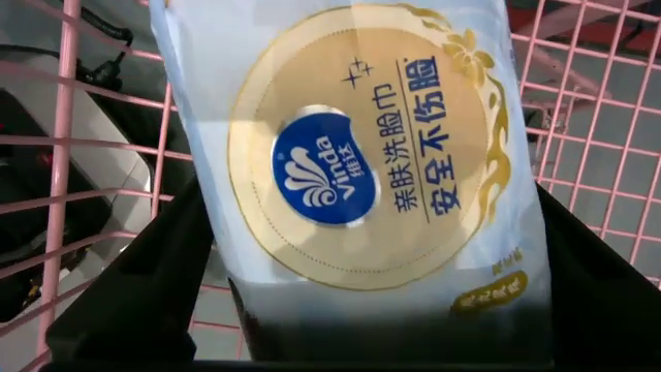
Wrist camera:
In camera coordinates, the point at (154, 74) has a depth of 29.3 in.
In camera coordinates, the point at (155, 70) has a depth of 29.3 in.
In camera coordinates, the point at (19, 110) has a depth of 22.1 in.
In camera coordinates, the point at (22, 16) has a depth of 27.8 in.
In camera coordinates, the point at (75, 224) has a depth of 24.3 in.
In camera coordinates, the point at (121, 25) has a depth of 28.4 in.
